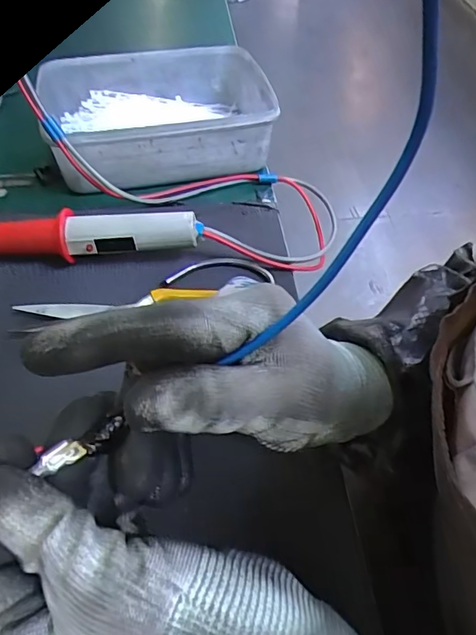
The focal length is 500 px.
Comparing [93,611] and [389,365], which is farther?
[389,365]

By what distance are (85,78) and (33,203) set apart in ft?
0.53

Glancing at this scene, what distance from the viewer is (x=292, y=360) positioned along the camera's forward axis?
20.7cm

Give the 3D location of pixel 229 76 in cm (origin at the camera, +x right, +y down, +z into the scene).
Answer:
(-1.0, -27.5, 57.6)

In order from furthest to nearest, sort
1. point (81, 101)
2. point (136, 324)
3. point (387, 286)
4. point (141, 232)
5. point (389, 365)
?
point (387, 286) > point (81, 101) > point (141, 232) > point (389, 365) > point (136, 324)

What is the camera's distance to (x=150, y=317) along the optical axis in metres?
0.19

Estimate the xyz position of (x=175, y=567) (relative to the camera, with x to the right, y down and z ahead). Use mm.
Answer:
(-20, 79, 160)

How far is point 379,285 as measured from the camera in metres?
1.41

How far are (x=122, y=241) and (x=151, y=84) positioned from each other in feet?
0.84

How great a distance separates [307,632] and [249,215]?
0.38 m

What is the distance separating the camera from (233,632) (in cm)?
15.2

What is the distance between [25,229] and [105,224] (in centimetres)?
6.2

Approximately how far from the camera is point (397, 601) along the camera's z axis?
29.9 centimetres

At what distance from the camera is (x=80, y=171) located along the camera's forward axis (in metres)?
0.45

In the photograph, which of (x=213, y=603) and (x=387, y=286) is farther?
(x=387, y=286)

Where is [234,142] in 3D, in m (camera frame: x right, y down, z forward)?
(-0.003, -0.168, 0.486)

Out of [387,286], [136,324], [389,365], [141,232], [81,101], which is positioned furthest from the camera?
[387,286]

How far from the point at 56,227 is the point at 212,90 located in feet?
0.95

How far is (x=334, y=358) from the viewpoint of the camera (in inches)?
9.00

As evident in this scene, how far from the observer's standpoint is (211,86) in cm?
59.1

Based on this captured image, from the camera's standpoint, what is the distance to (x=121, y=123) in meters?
0.58

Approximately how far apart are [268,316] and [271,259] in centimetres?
23.6
